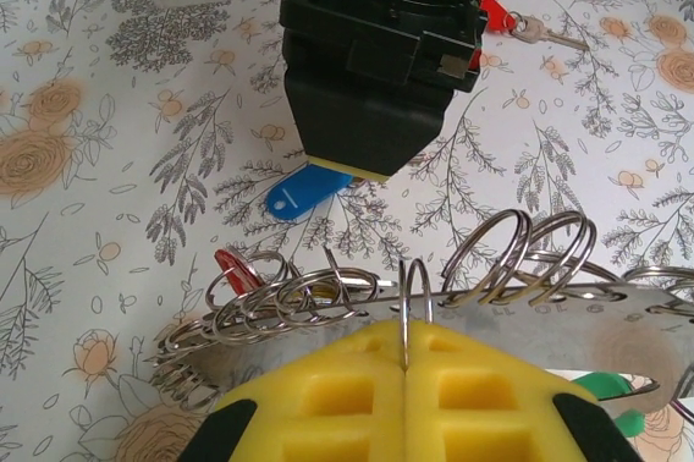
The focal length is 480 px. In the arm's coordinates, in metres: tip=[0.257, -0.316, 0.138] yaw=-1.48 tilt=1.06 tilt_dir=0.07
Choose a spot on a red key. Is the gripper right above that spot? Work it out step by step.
Red key: pixel (501, 21)
Where the gripper would land: (394, 423)
Gap right in the image: about 0.073 m
Gap up in the image: about 0.242 m
Image right, in the arm's axes = (cos(yaw), sin(yaw)) = (cos(-1.48), sin(-1.48)) = (0.091, -0.996)
Image up, in the arm's axes = (-sin(yaw), cos(yaw)) = (0.996, 0.091)
Move = gap right * image right + gap up * image up = 0.073 * (0.091, -0.996) + 0.242 * (0.996, 0.091) = (0.248, -0.051) m
Target = tip + move = (0.257, -0.316) + (0.248, -0.051) = (0.505, -0.367) m
Length of the move = sqrt(0.248^2 + (-0.051)^2) = 0.253 m
Lined up (within 0.02 m)? 0.253 >= 0.02, so no
